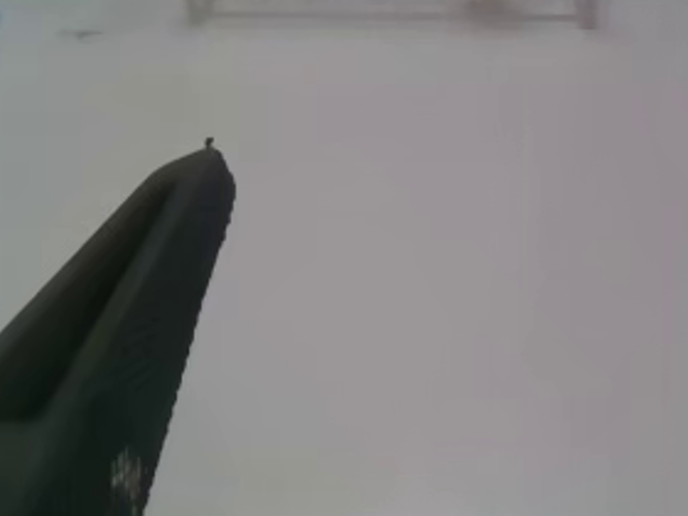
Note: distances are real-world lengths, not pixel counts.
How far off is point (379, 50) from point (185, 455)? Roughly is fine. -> about 25 centimeters
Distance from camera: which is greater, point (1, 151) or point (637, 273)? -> point (1, 151)
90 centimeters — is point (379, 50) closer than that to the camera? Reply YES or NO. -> YES
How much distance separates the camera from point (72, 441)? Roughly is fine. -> about 8 centimeters
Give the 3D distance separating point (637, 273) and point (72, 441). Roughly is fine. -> about 27 centimeters
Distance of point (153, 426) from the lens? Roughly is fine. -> about 10 centimeters
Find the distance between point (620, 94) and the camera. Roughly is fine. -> about 40 centimeters
